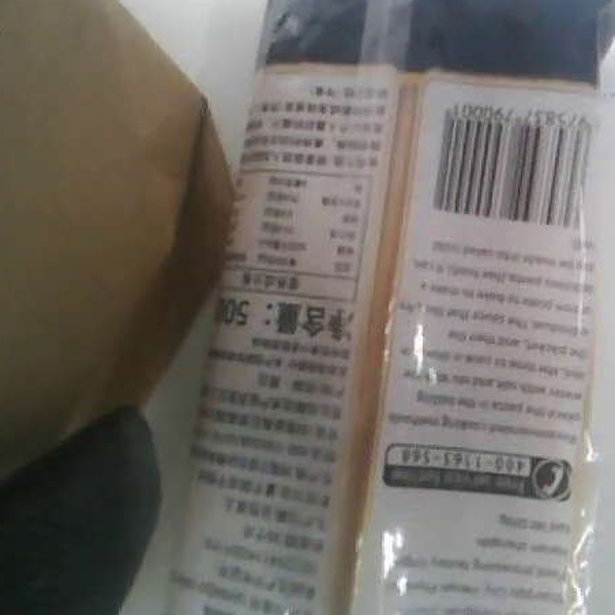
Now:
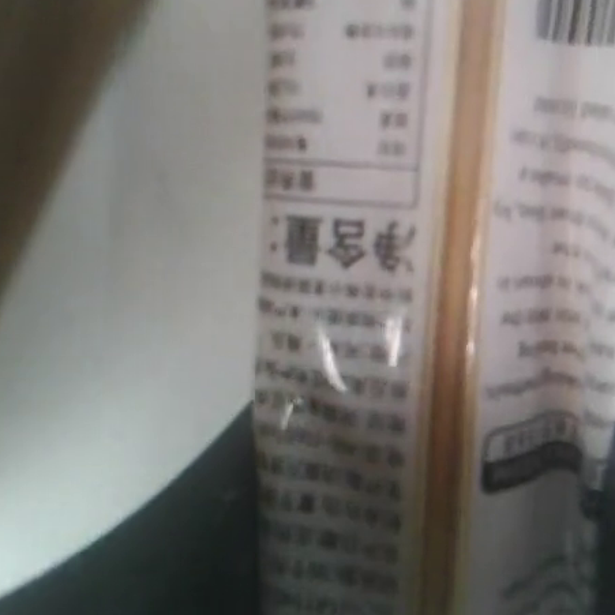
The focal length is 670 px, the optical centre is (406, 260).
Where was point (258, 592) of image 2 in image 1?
on the gripper
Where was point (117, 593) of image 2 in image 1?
on the gripper
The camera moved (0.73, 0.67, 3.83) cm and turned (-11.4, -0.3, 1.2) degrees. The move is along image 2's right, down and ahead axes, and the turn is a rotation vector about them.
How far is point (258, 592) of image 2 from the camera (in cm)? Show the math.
In image 1: it moves with the camera, so can't triangulate
Depth by eye ~ 9.1 cm
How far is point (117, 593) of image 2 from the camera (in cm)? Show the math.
In image 1: it moves with the camera, so can't triangulate
Depth by eye ~ 6.4 cm
